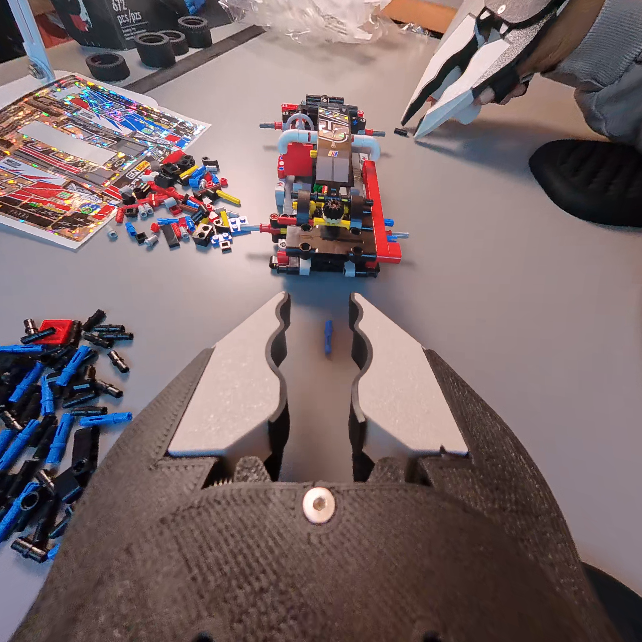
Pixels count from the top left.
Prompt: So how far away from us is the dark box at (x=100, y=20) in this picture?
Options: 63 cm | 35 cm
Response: 35 cm

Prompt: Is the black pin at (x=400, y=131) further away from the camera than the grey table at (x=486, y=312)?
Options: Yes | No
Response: Yes

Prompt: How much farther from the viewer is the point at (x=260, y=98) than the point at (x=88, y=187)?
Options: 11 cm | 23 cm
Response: 11 cm

